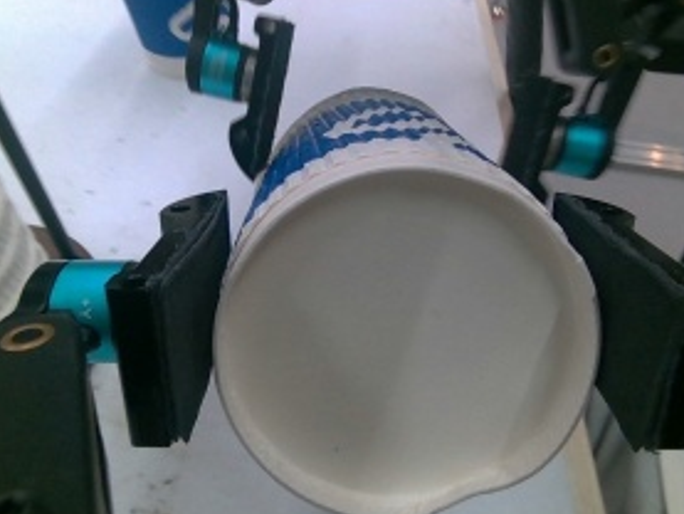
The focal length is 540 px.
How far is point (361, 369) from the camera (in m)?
0.08
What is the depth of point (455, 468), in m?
0.08
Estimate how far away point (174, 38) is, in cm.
32.3
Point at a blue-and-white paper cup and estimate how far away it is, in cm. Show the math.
Location: (408, 339)
Endpoints: (268, 471), (515, 182)
Size in the image = √((515 - 268)² + (471 - 182)²) = 380 px
Physical size ≈ 5.6 cm
Depth = focal length · physical size / size in the image = 540 · 5.6 / 380 = 8.0 cm
